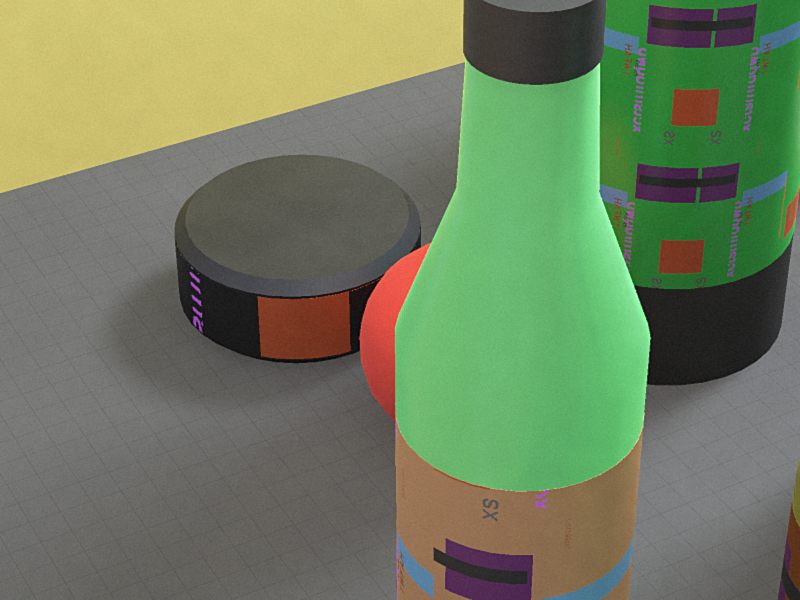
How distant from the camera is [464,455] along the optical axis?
47.2 cm

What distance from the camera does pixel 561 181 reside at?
443 millimetres

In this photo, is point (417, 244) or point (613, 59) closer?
point (613, 59)

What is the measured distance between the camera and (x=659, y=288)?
66.5cm

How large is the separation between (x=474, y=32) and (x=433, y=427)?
9.7 centimetres

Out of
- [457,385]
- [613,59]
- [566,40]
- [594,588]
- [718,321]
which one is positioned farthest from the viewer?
[718,321]

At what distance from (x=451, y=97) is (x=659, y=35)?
0.236 metres

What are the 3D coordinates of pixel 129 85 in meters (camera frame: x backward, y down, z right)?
(-1.071, -0.112, -0.141)

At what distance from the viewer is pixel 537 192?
44.3 centimetres

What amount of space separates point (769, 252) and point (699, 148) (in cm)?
5.7

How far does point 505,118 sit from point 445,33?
731 millimetres

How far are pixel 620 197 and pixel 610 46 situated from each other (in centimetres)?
5.3

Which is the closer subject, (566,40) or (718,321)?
(566,40)

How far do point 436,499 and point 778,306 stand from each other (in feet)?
0.810

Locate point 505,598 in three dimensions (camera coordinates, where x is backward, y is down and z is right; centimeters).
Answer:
(-49.5, 7.2, 2.5)

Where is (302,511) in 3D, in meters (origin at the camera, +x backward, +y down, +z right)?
(-0.639, 0.066, -0.030)

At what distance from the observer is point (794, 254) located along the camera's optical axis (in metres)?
0.750

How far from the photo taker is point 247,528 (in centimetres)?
63.3

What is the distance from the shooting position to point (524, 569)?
48.9 centimetres

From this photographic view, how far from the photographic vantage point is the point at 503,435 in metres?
0.465

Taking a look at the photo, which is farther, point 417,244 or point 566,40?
point 417,244

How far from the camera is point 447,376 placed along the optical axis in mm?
464

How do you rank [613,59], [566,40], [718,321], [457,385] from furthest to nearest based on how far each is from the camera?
[718,321] → [613,59] → [457,385] → [566,40]
